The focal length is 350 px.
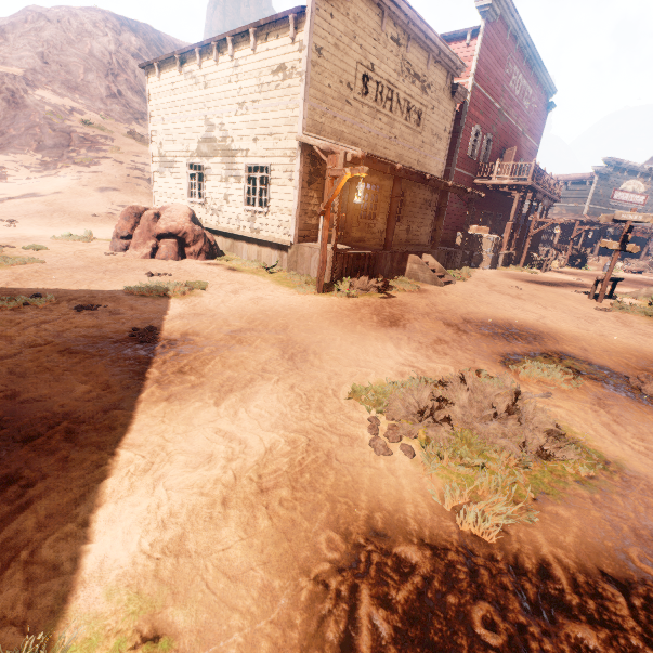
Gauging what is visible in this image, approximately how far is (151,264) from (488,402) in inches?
404

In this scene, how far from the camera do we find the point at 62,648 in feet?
5.10

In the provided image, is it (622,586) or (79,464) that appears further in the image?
(79,464)

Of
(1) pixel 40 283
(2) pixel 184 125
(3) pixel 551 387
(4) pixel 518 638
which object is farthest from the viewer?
(2) pixel 184 125

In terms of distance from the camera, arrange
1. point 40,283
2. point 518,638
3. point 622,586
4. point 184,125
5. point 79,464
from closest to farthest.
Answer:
point 518,638 < point 622,586 < point 79,464 < point 40,283 < point 184,125

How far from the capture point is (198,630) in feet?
5.78

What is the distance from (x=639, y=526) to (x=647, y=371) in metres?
5.13

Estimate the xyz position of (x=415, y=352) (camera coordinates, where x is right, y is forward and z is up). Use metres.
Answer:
(1.54, 5.96, -0.46)

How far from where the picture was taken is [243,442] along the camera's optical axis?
10.6ft

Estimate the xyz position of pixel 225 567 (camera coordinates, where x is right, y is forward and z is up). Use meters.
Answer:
(-0.61, 2.09, -1.47)

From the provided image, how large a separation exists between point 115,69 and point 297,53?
4836 centimetres

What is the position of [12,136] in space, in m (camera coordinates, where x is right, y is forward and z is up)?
(-25.21, 28.61, 15.20)

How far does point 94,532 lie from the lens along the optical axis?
222cm

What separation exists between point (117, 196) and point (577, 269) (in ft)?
109

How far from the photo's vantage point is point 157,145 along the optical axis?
16.1 metres

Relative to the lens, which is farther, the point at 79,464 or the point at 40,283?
the point at 40,283

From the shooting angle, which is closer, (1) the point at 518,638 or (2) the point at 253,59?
(1) the point at 518,638

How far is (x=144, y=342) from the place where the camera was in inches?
205

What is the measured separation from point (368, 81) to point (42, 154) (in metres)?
29.4

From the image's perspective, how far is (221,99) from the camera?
1259 centimetres

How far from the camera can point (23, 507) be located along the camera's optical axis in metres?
2.34

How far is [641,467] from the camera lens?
343cm

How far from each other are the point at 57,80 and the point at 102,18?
15958 millimetres
